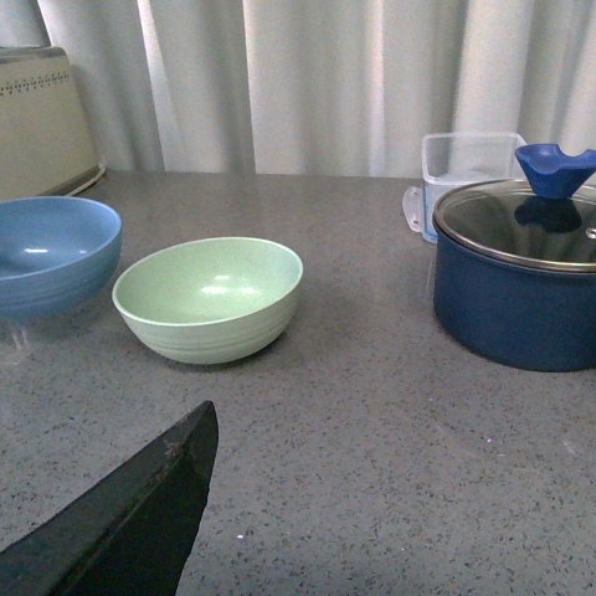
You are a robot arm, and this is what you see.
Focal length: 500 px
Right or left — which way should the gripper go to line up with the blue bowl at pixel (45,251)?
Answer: left
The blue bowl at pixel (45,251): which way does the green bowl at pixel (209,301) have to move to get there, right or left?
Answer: left
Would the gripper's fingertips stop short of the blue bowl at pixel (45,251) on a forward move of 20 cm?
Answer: yes
